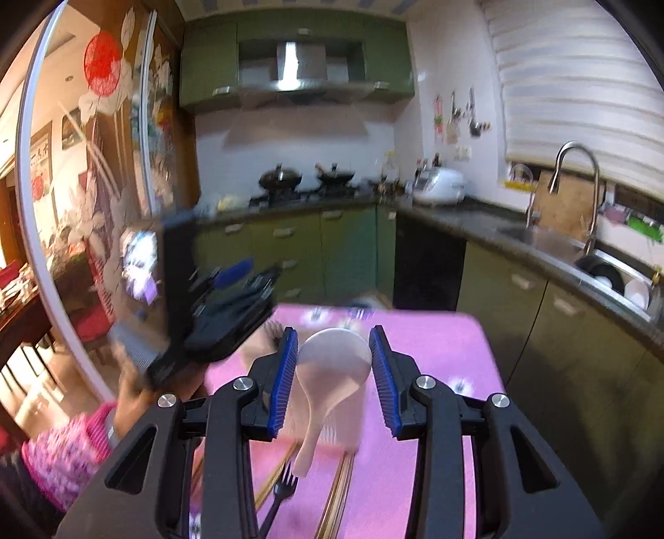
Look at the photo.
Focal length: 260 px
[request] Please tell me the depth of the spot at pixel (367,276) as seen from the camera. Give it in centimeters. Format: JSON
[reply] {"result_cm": 193.1}
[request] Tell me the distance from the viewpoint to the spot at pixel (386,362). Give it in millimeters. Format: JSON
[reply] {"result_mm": 93}
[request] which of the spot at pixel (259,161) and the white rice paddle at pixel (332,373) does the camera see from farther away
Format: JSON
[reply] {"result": "spot at pixel (259,161)"}
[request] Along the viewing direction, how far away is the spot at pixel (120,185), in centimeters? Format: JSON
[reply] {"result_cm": 68.3}
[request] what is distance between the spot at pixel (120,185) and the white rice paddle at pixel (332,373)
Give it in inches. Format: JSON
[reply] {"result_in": 41.4}
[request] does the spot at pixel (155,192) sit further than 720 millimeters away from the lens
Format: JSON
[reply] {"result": true}
